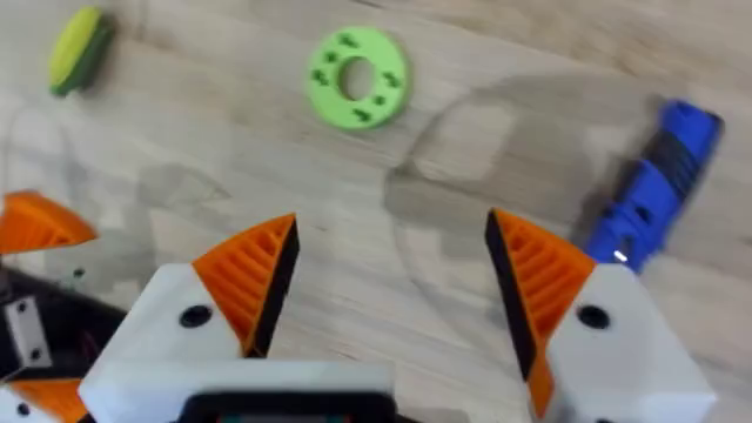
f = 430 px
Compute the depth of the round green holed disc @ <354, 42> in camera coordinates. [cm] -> 37.4 cm
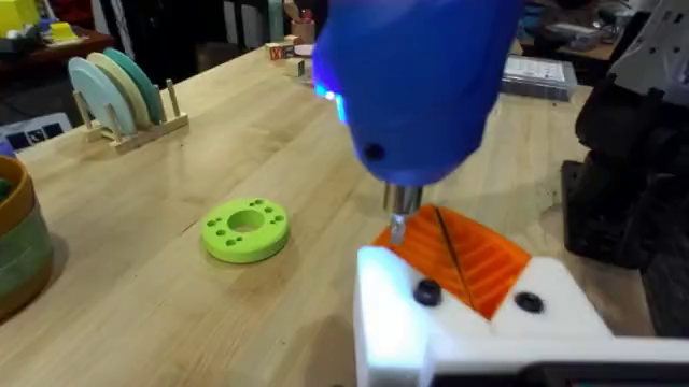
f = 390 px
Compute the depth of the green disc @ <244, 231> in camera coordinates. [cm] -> 42.1 cm
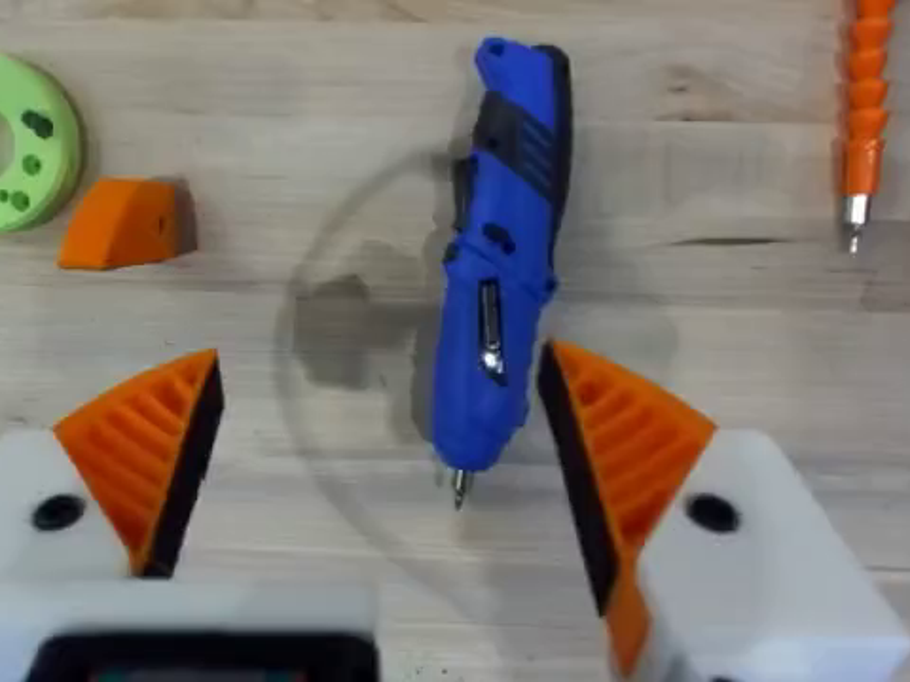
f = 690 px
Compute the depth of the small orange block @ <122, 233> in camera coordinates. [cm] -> 29.5 cm
